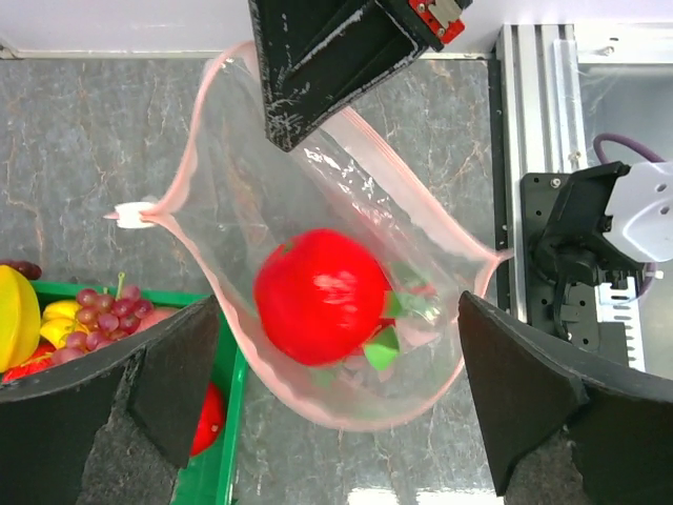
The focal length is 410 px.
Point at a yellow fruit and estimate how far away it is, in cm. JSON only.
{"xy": [19, 307], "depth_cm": 38.0}
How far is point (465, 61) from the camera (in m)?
0.525
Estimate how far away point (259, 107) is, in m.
0.178
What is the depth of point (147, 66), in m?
0.552
